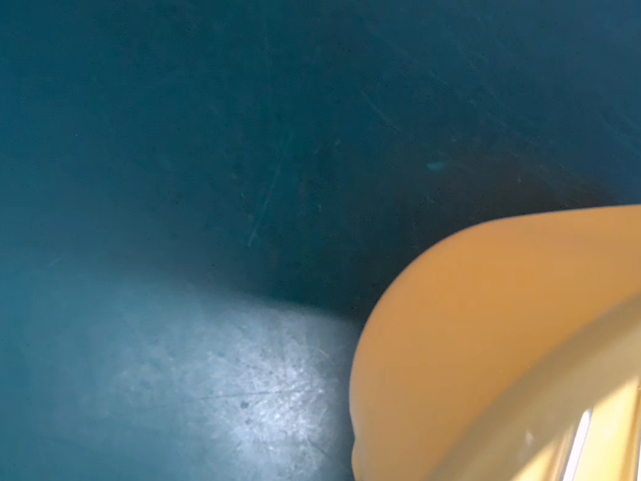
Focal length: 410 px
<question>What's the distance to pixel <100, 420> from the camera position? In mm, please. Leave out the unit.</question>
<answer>135</answer>
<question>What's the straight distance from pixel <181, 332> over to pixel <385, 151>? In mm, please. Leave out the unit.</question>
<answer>78</answer>
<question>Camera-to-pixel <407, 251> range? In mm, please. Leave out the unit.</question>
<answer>124</answer>
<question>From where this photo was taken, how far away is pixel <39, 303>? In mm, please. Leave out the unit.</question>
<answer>123</answer>
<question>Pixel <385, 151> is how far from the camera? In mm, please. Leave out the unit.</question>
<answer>115</answer>
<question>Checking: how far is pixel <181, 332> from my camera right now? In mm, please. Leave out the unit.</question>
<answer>128</answer>
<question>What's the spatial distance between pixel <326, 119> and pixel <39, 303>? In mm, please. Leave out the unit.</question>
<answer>91</answer>
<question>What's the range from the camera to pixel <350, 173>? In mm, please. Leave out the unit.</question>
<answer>116</answer>
